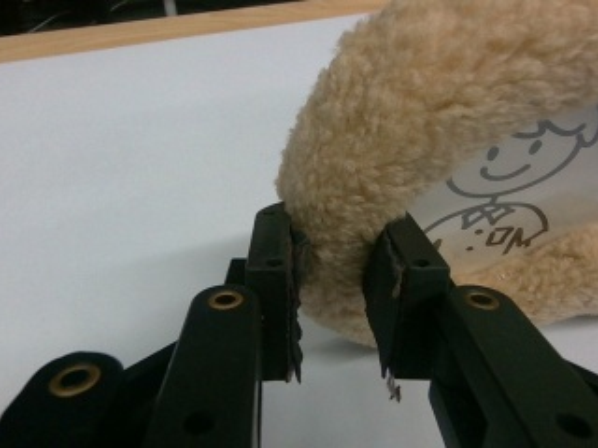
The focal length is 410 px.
Q1. Is it the case that the spot at <212, 157> lies farther from the camera than the spot at <142, 394>? True or false?
A1. true

Q2. Need the farther of the spot at <38, 238> and the spot at <398, 21> from the camera.
A2. the spot at <38, 238>

Q3. Judging from the image, how far is the spot at <305, 206> from the fleece roll at <458, 96>?
A3. 0.042 m

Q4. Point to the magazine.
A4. can't see any magazine

